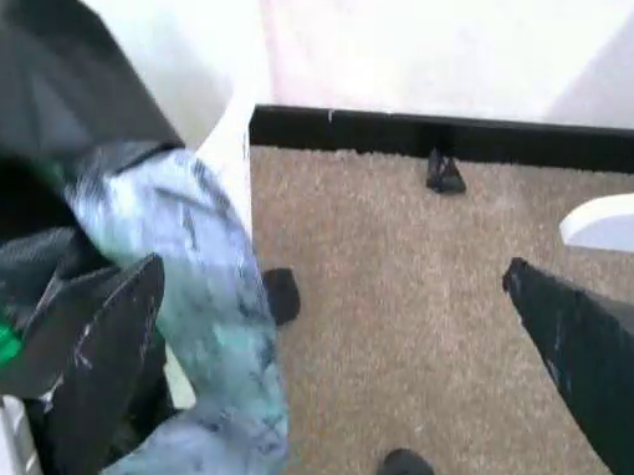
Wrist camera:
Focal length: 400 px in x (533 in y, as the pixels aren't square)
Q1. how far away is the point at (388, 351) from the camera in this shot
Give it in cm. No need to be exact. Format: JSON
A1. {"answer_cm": 45}

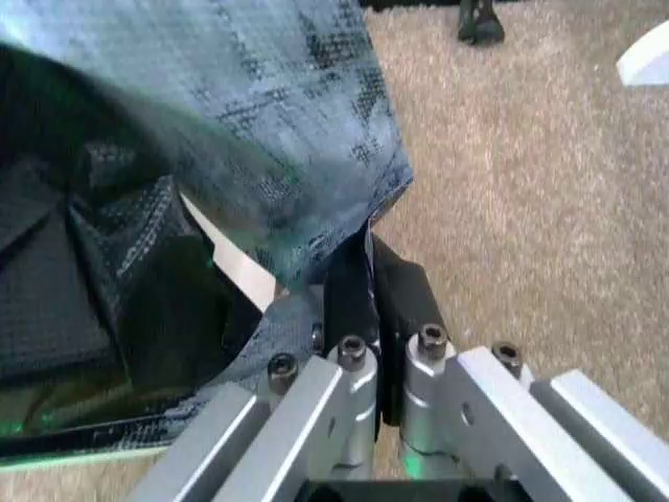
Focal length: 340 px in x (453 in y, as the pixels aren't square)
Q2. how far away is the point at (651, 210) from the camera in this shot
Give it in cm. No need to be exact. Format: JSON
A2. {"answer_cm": 32}

